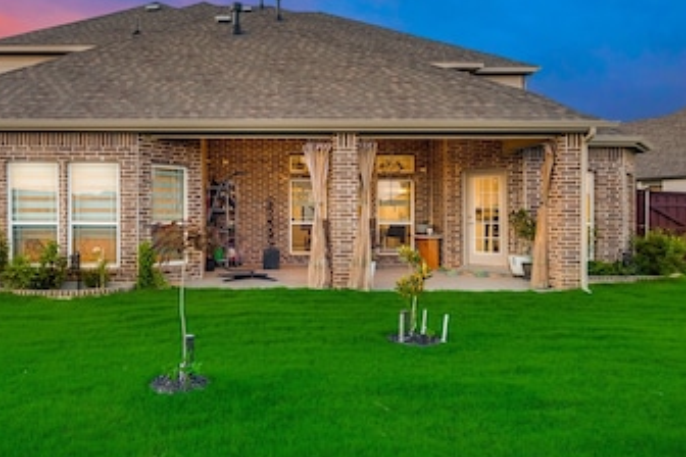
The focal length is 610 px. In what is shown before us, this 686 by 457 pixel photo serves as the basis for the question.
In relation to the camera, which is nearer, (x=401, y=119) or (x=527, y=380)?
(x=527, y=380)

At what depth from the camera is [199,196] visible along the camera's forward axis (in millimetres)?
13648

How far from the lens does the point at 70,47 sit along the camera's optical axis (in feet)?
55.2

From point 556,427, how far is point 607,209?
1226cm

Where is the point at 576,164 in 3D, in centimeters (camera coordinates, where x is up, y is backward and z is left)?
(134, -1319, -469)

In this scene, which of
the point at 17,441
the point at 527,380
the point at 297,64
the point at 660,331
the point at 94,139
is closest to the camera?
the point at 17,441

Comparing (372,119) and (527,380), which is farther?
(372,119)

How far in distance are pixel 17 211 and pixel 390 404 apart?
9424 millimetres

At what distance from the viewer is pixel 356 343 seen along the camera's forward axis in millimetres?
8221

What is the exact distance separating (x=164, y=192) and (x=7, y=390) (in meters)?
7.57

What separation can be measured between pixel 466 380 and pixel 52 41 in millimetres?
16034

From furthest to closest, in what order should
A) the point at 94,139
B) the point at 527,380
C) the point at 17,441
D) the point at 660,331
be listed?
the point at 94,139 → the point at 660,331 → the point at 527,380 → the point at 17,441

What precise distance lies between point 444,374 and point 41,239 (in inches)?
347

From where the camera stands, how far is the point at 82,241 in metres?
12.0

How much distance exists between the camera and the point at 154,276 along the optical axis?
39.3ft

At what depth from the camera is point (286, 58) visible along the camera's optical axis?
15.3 meters

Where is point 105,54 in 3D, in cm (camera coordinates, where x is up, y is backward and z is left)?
(438, -1456, 598)

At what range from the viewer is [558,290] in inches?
518

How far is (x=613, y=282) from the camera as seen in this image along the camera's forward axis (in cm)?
1444

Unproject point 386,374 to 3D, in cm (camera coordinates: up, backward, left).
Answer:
(-158, -683, -44)

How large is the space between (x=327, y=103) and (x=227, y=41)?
15.8ft

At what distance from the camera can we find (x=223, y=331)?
870cm
